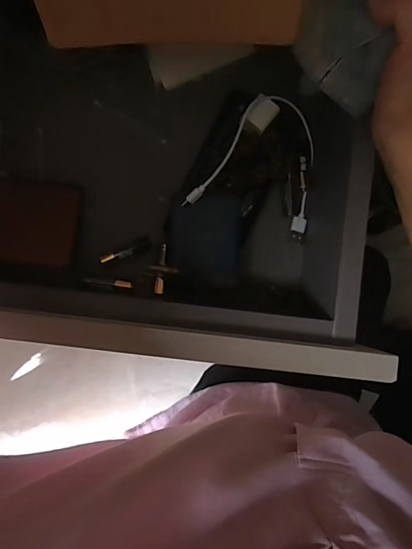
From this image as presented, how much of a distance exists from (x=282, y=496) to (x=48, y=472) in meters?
0.115

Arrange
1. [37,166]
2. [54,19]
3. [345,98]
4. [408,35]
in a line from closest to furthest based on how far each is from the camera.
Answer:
1. [408,35]
2. [345,98]
3. [54,19]
4. [37,166]

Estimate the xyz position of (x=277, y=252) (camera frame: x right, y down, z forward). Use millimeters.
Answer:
(68, -21, 394)

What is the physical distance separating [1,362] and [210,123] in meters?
0.441

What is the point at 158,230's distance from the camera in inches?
15.29

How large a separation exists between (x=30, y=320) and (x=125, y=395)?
1.087 ft

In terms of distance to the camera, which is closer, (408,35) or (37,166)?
(408,35)

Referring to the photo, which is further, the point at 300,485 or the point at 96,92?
the point at 96,92

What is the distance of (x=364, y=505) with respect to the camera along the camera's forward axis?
21.0 centimetres

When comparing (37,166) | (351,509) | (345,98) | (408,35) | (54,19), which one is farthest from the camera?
(37,166)

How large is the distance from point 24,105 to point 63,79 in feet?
0.145

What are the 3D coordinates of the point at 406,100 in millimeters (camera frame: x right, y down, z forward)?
(128, -111, 263)

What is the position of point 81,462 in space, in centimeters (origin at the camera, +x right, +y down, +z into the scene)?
(-5.9, 8.9, 19.5)

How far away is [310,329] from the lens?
12.13 inches

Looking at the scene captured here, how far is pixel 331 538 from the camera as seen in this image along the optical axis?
0.190m

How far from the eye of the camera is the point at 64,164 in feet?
1.302

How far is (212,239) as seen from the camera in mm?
376

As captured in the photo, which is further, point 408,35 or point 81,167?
point 81,167

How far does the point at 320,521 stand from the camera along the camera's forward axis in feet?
0.656

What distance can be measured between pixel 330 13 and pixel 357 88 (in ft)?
0.166

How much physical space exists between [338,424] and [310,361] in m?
0.123

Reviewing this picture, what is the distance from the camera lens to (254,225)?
0.393m

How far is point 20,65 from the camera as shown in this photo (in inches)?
15.16
